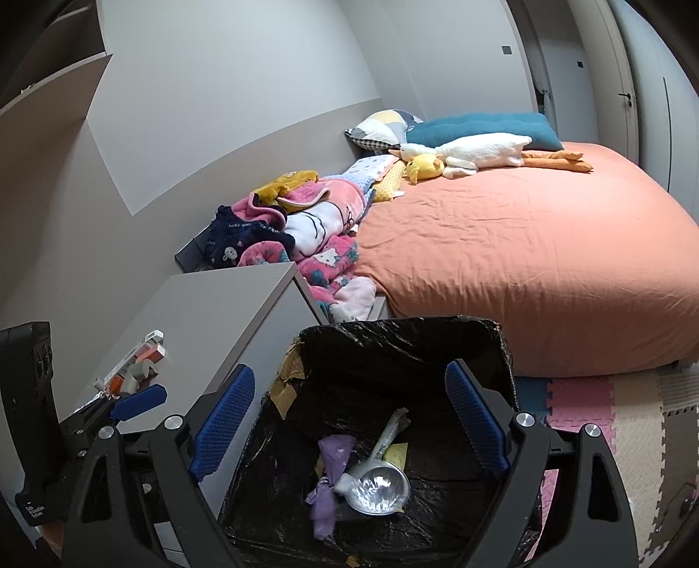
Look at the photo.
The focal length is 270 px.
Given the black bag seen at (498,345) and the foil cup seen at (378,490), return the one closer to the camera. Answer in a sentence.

Of the black bag seen at (498,345) and the foil cup seen at (378,490), the lower depth value goes to the black bag.

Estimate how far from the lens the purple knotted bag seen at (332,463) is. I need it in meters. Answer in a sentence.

The camera sees the purple knotted bag seen at (332,463) at a depth of 0.39 m.

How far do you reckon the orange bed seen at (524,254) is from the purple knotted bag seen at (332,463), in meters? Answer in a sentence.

The orange bed seen at (524,254) and the purple knotted bag seen at (332,463) sit about 0.73 m from each other.

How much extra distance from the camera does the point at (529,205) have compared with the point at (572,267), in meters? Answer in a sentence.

The depth of the point at (529,205) exceeds that of the point at (572,267) by 0.26 m.

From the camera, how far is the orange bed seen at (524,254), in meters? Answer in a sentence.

Along the camera's viewing axis, the orange bed seen at (524,254) is 0.66 m out.

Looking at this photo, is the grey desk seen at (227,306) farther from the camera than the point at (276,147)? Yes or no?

no

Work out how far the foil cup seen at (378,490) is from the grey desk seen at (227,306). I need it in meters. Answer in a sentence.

The foil cup seen at (378,490) and the grey desk seen at (227,306) sit about 0.38 m from each other.

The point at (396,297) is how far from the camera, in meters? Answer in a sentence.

The point at (396,297) lies at roughly 0.78 m from the camera.

